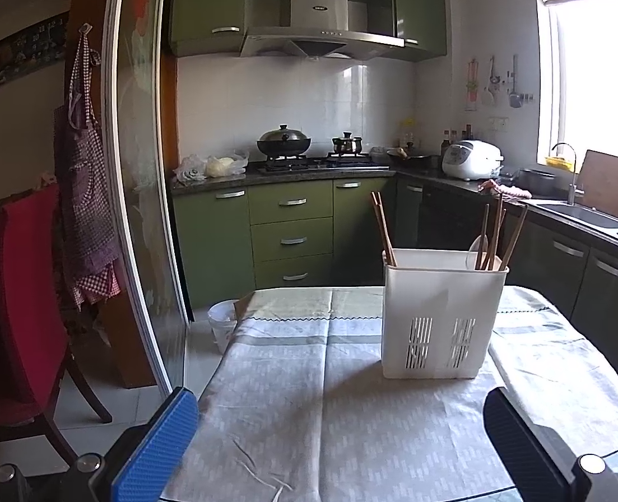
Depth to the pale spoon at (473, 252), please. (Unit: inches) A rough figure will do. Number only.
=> 16
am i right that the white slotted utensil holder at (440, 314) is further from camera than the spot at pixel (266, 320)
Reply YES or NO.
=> NO
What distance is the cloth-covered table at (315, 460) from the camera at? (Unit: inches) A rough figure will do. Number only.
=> 12
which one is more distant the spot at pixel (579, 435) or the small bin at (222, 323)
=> small bin at (222, 323)
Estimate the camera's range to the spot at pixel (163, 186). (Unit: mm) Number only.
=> 1600
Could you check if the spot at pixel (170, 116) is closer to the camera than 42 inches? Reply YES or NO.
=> NO
